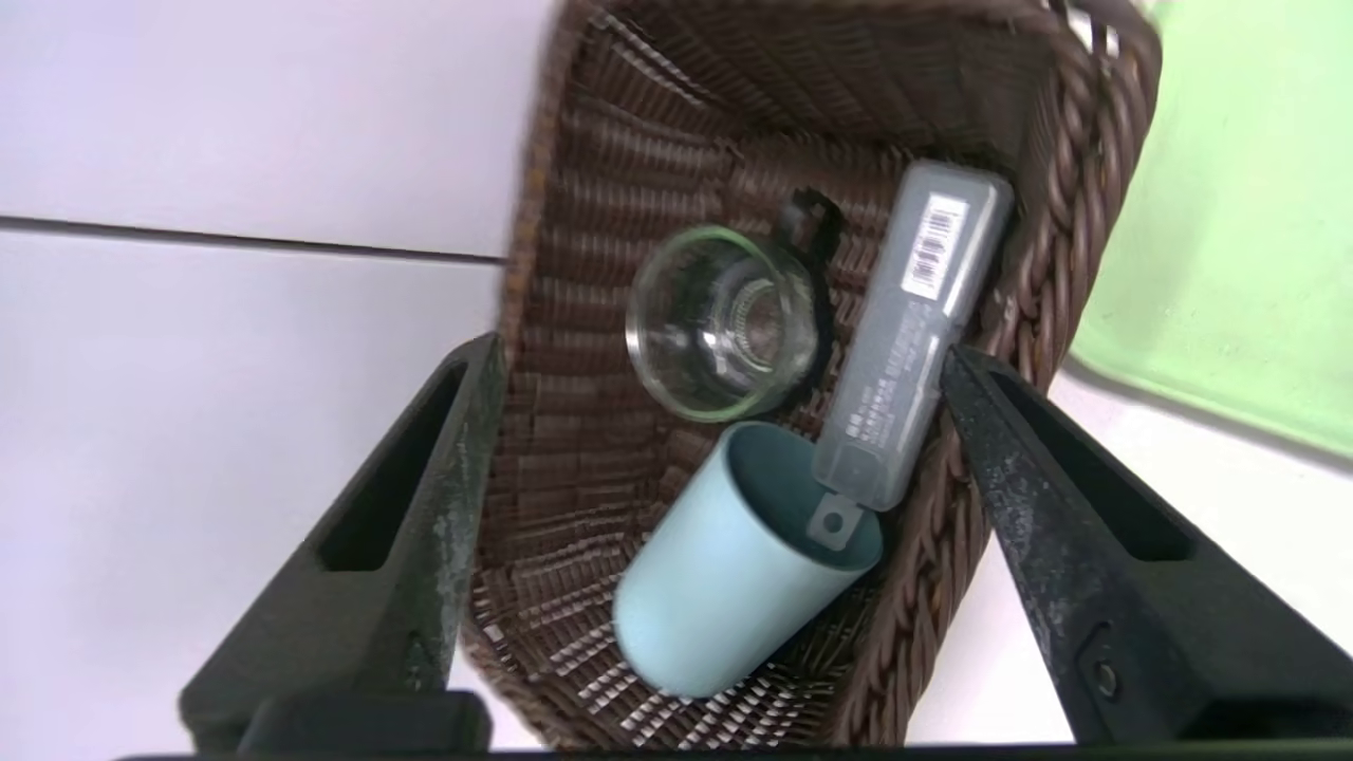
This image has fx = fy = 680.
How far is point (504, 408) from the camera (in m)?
0.29
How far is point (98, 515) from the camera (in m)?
0.21
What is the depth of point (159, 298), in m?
0.20
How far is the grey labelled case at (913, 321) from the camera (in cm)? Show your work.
True span ≈ 10.9 cm
Edge pixels: (854, 502), (965, 168)
Span in pixels = √((965 − 854)² + (502 − 168)²) = 352 px
Depth = focal length × true span ÷ span in pixels = 680 × 10.9 ÷ 352 = 21.1 cm
